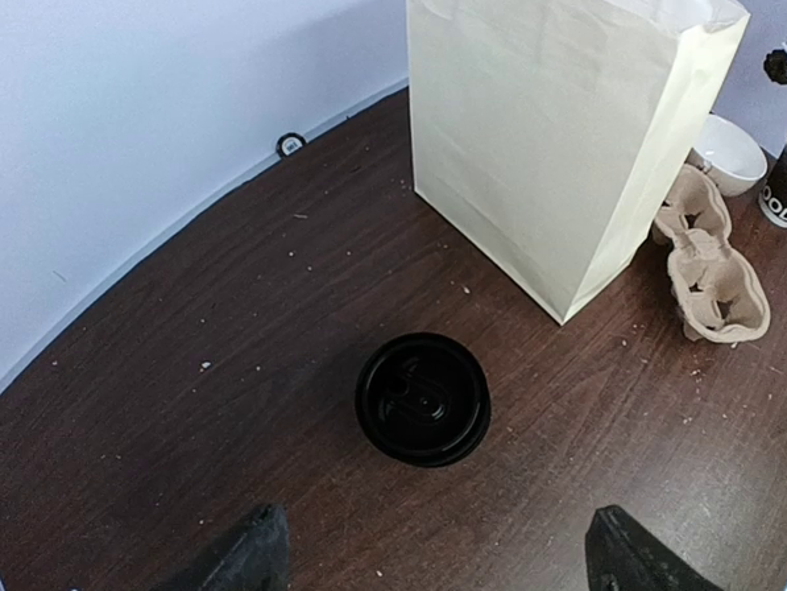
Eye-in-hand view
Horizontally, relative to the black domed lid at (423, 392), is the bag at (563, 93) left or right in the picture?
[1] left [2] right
[2] right
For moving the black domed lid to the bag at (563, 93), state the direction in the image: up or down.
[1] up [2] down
[1] up
